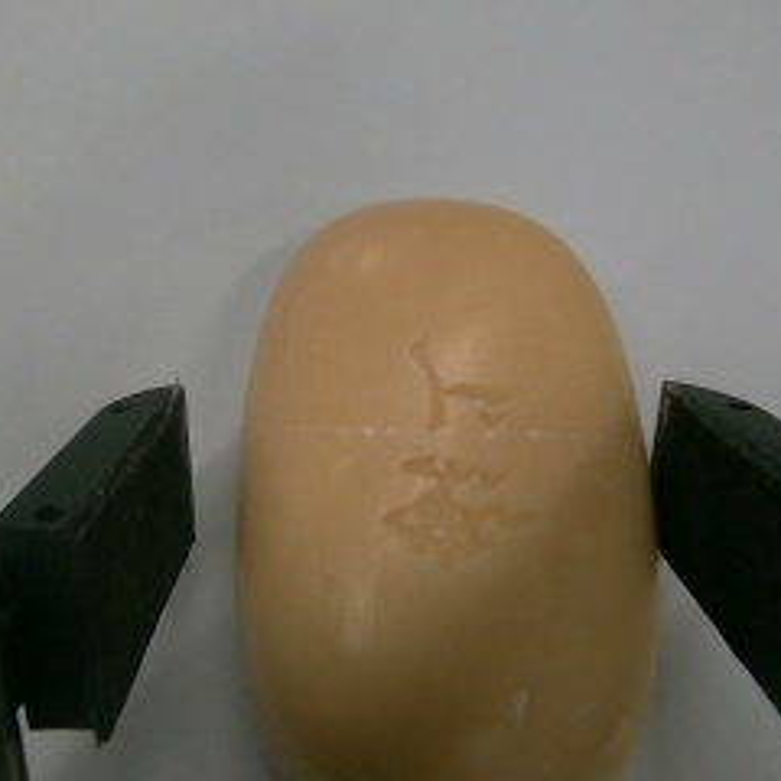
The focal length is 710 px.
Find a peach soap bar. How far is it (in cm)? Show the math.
Pixel: (447, 525)
Endpoints: (242, 491), (649, 491)
Size in the image = 649 - 242 = 407 px
Actual size: about 5.1 cm
Distance from the camera = focal length * actual size / size in the image = 710 * 5.1 / 407 = 8.9 cm
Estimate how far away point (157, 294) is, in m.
0.127
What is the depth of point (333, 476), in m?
0.089
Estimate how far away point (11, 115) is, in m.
0.143
